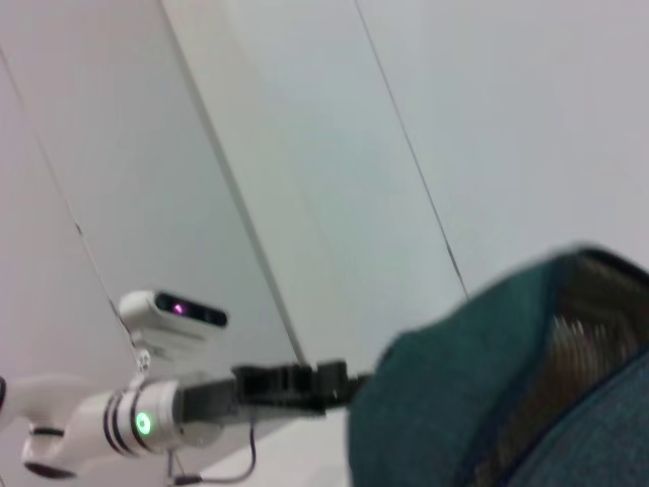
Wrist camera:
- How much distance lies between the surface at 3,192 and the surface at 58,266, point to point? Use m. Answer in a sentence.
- The 3D distance between the surface at 3,192 and the surface at 58,266 comes to 0.19 m.
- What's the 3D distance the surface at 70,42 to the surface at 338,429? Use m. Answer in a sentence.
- As the crow flies, the surface at 70,42 to the surface at 338,429 is 1.01 m.
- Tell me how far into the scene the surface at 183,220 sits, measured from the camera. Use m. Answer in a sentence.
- The distance between the lens and the surface at 183,220 is 1.43 m.
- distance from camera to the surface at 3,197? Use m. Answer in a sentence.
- From the lens, the surface at 3,197 is about 1.32 m away.
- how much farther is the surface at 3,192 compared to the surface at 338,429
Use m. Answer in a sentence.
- With the surface at 338,429 set to zero depth, the surface at 3,192 sits at 0.56 m.
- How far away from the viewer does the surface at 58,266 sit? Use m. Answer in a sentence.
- The estimated depth of the surface at 58,266 from the camera is 1.37 m.
